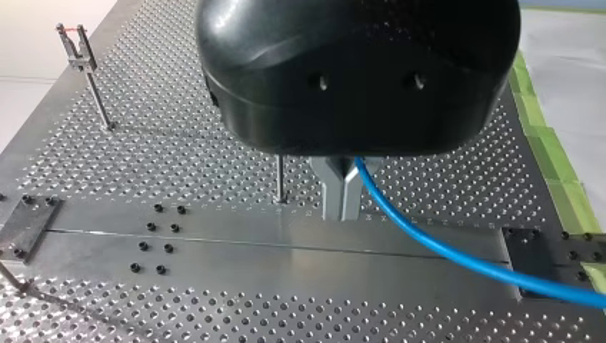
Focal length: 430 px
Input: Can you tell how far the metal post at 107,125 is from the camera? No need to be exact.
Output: 27 inches
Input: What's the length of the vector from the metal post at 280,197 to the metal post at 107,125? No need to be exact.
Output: 12 inches
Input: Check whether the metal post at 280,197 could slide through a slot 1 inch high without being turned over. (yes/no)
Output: no
